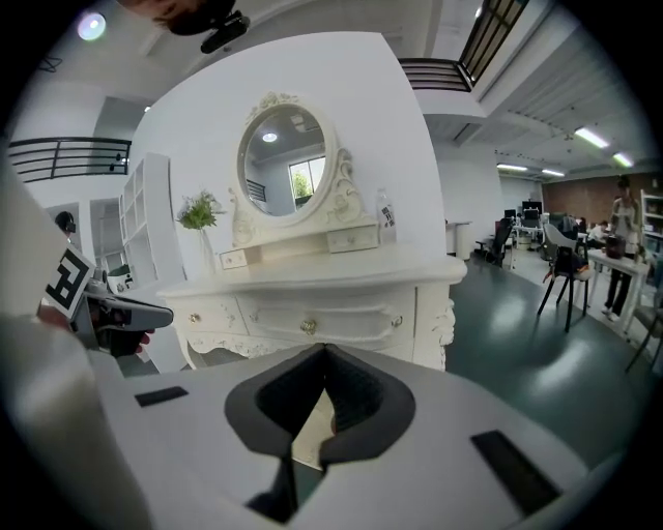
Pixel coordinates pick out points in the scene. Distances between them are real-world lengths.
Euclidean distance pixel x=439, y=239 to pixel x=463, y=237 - 2.86 meters.
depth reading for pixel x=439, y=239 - 0.56 meters.
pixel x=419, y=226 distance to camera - 0.56 meters.
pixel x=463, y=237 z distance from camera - 2.43 meters.
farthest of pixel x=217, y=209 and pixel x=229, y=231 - Pixel x=229, y=231.
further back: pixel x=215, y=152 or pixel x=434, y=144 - Pixel x=434, y=144.
